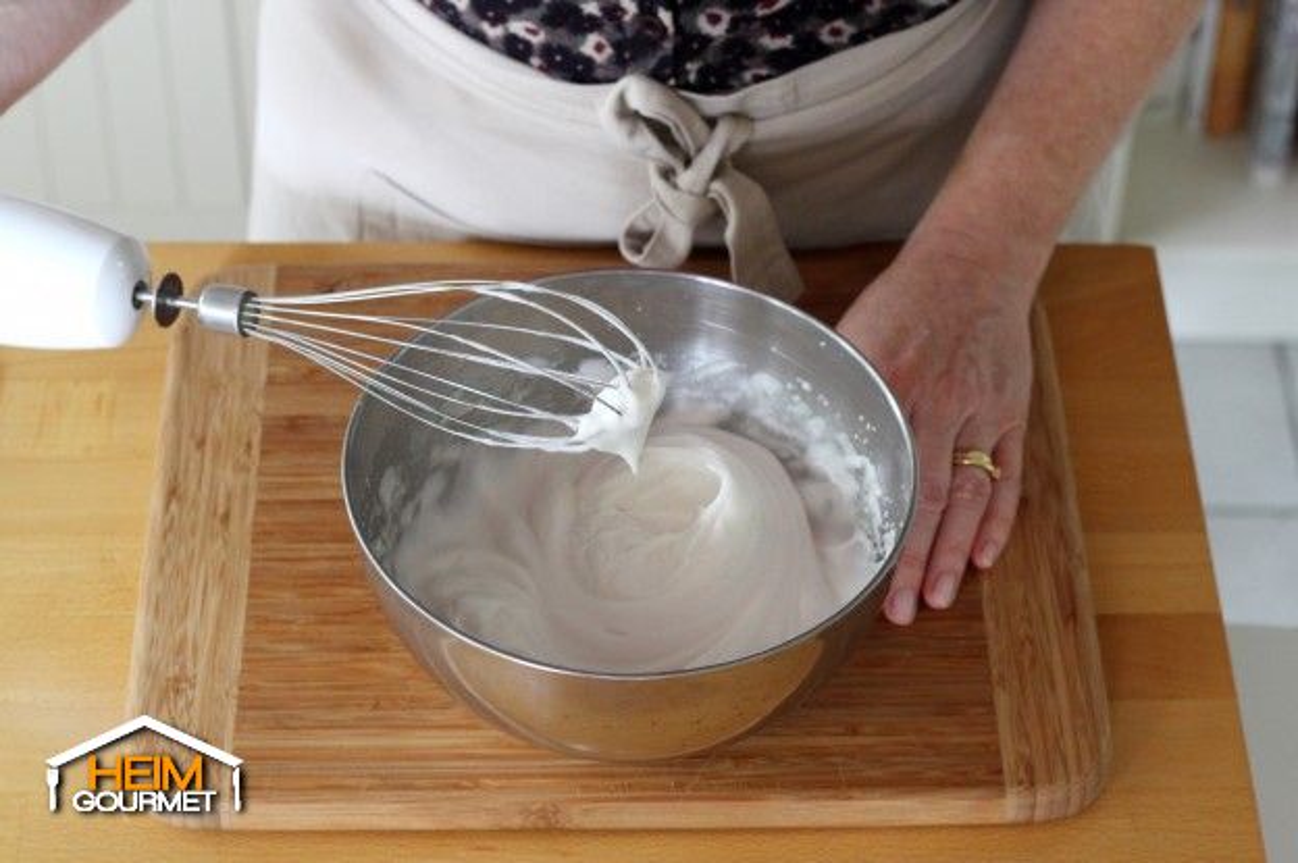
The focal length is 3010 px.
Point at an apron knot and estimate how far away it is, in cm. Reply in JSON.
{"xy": [695, 188], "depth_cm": 137.1}
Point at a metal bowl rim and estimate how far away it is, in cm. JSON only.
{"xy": [672, 672], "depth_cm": 112.3}
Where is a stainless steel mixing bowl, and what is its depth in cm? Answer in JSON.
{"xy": [664, 695], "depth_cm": 113.6}
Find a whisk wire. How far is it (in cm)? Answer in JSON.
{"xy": [446, 344], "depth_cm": 127.8}
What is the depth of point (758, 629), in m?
1.228
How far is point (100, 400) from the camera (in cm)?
138.1
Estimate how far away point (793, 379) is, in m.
1.311
